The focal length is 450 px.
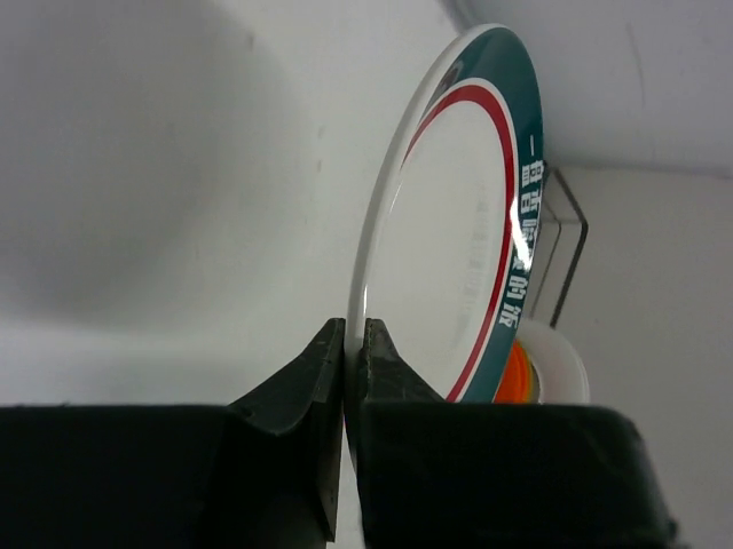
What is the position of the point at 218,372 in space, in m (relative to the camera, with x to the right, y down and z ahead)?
(-0.110, 0.074, 0.337)

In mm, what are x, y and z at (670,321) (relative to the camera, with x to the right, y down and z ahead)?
(488, 78, 698)

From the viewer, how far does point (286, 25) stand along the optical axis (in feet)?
1.022

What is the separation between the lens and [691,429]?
2.151 ft

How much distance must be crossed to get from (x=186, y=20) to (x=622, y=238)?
75.0 centimetres

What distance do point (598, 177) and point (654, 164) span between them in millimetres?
95

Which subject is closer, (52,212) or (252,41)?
(52,212)

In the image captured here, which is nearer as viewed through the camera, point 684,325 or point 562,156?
point 684,325

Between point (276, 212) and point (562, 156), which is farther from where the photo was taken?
point (562, 156)

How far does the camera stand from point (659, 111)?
58.4 cm

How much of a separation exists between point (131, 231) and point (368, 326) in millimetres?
194

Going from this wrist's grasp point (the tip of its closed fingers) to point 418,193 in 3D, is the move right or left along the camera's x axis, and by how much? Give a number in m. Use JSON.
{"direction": "right", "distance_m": 0.028}

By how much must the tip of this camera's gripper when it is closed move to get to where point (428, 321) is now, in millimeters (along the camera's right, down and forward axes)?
(37, 6, 63)

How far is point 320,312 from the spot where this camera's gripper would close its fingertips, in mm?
264

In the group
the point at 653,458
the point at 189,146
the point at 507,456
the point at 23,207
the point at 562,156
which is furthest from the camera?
the point at 562,156

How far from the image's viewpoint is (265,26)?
29.8 cm

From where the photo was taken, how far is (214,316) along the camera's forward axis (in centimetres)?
32.3

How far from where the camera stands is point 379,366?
100 mm

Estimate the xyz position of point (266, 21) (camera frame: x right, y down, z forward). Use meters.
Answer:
(-0.065, -0.168, 0.297)

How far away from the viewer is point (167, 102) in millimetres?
261

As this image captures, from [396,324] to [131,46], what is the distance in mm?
206

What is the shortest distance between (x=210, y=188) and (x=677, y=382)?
73.5cm

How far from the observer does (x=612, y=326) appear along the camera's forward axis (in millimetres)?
745

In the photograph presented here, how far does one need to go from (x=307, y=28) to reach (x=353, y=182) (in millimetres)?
128

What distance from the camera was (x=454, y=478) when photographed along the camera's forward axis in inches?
1.23

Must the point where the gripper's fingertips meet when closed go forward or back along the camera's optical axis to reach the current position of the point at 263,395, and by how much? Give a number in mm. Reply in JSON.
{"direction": "back", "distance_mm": 65}

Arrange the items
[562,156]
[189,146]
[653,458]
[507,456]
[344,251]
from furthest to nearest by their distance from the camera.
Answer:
[562,156] → [653,458] → [344,251] → [189,146] → [507,456]
